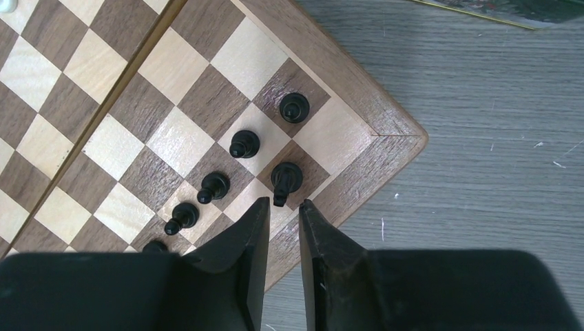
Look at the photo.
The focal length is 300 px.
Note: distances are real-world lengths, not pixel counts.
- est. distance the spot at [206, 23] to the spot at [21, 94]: 0.12 m
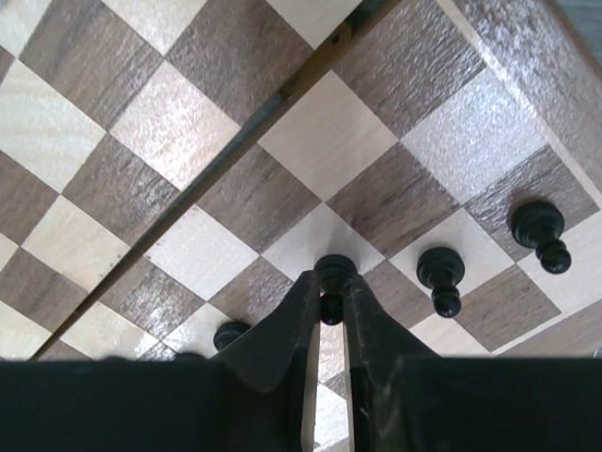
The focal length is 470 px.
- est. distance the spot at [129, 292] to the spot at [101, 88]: 0.08 m
